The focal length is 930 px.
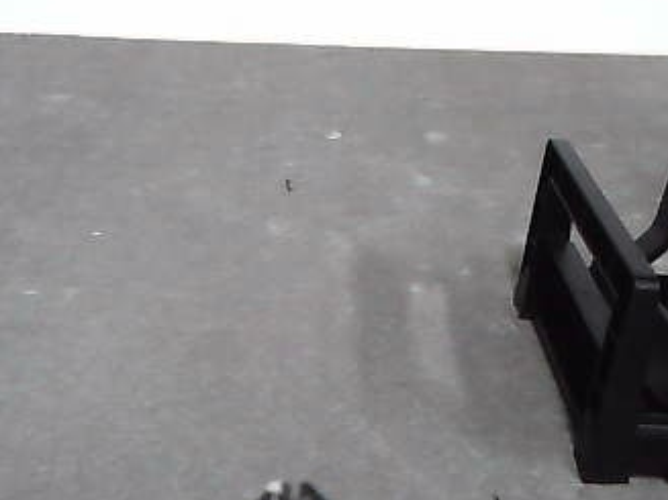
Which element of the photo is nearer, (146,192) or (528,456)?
(528,456)

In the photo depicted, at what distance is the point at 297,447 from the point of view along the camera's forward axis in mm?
320

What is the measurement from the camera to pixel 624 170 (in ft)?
1.857

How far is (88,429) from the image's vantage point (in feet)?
1.055

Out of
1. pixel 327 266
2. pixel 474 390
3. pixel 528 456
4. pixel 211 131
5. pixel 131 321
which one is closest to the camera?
pixel 528 456

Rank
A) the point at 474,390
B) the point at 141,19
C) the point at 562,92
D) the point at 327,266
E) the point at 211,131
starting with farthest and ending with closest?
the point at 141,19, the point at 562,92, the point at 211,131, the point at 327,266, the point at 474,390

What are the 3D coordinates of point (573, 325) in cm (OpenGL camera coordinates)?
(8.9, -2.9, -35.1)

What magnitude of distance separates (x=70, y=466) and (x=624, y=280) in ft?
0.621

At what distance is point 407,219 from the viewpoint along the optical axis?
1.602 ft

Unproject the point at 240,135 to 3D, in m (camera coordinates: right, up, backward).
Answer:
(-0.058, 0.071, -0.580)

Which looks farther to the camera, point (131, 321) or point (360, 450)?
point (131, 321)

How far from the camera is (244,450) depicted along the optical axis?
12.48 inches

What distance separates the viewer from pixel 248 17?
30.23 inches

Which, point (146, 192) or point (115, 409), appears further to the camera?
point (146, 192)

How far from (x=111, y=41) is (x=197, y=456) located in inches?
20.36

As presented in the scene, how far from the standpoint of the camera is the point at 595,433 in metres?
0.310

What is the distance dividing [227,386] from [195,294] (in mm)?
69

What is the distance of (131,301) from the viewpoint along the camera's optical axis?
400mm

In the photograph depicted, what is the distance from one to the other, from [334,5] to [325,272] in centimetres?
39.3

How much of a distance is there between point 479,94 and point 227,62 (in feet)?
0.625

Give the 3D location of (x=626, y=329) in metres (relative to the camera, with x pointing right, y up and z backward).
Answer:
(0.090, -0.025, -0.291)

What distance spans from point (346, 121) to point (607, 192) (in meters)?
0.173

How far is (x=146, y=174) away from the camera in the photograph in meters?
0.521
